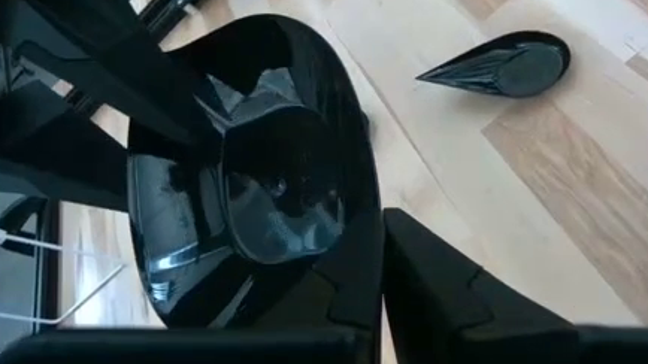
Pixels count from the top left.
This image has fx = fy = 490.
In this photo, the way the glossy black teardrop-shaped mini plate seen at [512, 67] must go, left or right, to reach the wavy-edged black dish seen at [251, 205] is left.
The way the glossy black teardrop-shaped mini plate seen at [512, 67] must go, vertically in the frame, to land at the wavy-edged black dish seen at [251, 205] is down.
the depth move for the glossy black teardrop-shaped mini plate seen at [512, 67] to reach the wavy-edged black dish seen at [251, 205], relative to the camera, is closer
